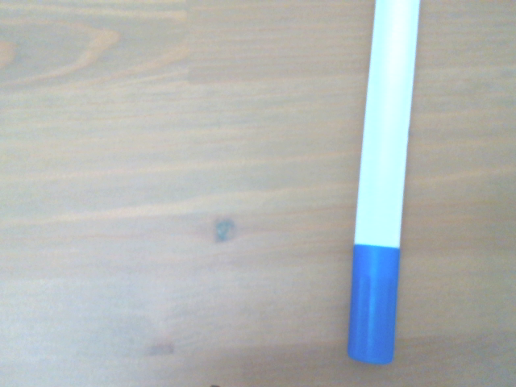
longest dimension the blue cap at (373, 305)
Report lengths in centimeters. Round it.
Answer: 4 cm.
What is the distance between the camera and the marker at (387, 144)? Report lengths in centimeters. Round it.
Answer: About 17 cm from the camera.
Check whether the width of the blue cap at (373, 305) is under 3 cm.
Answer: yep
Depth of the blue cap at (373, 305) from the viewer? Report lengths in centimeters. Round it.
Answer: Estimated at 16 cm.
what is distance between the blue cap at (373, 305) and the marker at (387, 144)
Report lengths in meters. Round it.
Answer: About 0.05 m, straight-line.
